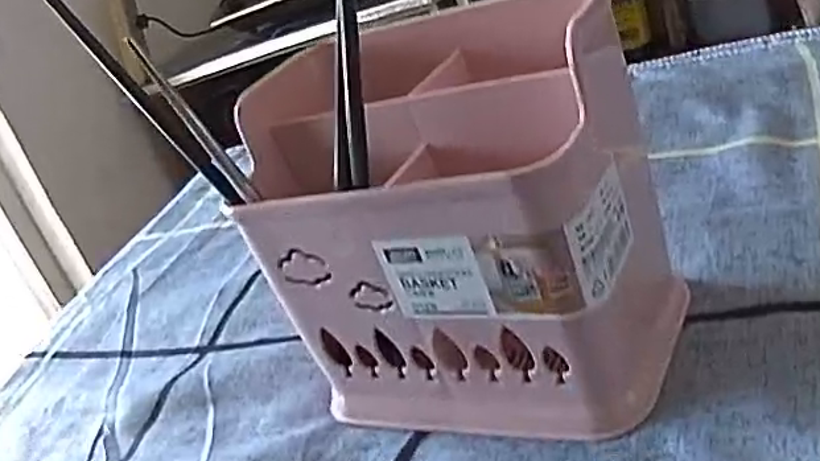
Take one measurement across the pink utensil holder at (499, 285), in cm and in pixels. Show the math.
Real size ≈ 17.7 cm
Opposite edges: (399, 25), (504, 435)
Size in pixels = √((504 - 399)² + (435 - 25)²) = 423 px
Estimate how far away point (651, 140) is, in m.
0.483
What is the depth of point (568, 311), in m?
0.268
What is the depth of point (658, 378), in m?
0.307
